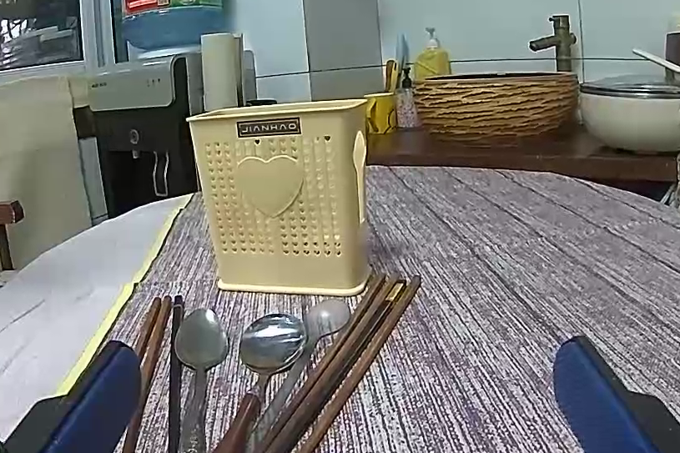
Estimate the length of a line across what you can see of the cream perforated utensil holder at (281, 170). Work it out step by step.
Physical span ≈ 13.5 cm
Opposite edges: (206, 207), (363, 196)
Span in the image = √((363 − 206)² + (207 − 196)²) = 157 px
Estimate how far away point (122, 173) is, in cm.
118.8
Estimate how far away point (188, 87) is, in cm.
104.1
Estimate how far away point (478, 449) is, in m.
0.228
